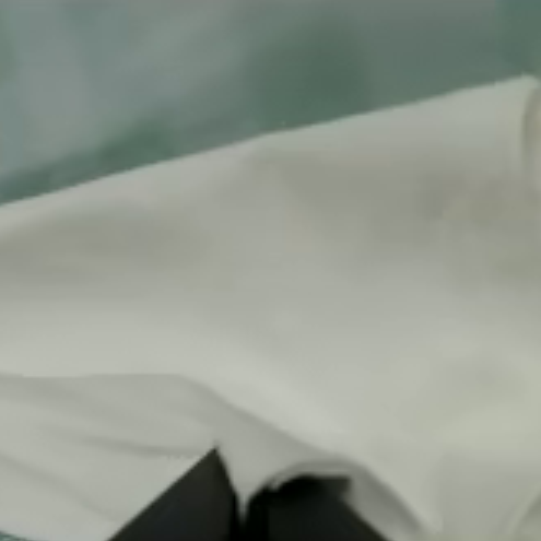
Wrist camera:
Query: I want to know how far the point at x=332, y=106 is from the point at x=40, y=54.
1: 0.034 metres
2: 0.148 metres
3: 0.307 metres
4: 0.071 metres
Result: 2
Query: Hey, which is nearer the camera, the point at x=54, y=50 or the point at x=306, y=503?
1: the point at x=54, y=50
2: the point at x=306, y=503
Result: 2
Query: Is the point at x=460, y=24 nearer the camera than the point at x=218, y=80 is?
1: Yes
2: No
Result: 1
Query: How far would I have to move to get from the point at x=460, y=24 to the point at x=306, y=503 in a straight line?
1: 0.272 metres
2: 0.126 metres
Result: 2
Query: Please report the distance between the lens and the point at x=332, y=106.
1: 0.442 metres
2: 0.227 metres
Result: 2
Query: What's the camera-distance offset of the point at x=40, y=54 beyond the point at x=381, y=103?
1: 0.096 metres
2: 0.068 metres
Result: 1
